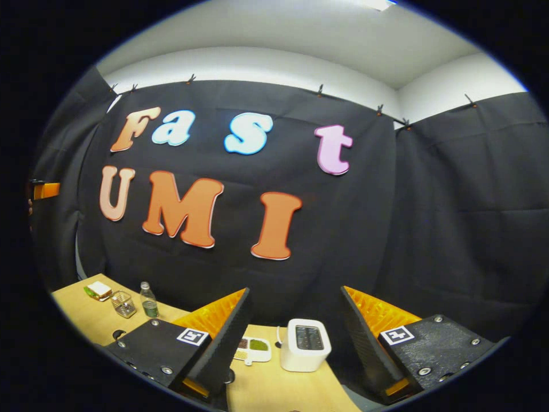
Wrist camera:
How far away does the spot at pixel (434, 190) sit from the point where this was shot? Approx. 638 millimeters.
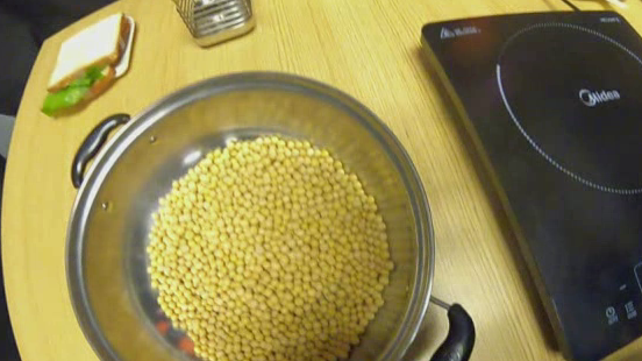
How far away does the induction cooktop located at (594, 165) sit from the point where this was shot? Approx. 216 millimeters.
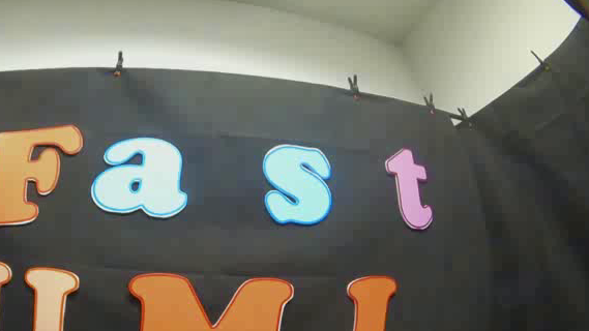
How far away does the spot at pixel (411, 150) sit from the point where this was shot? Approx. 1011 millimeters.
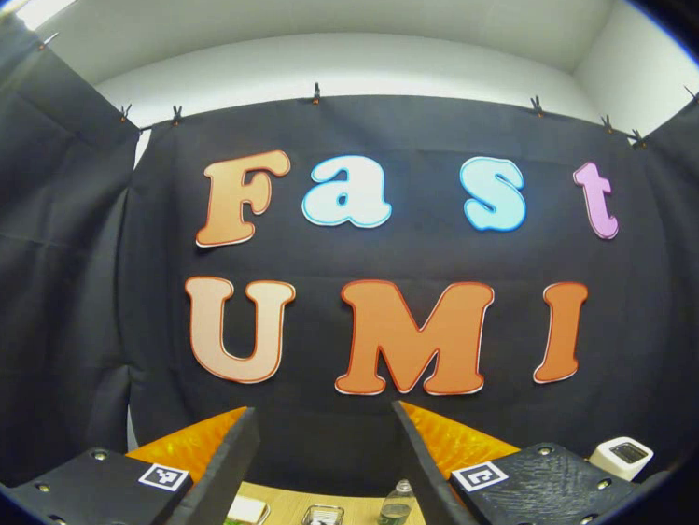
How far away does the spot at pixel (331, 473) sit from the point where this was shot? Approx. 447 millimeters.
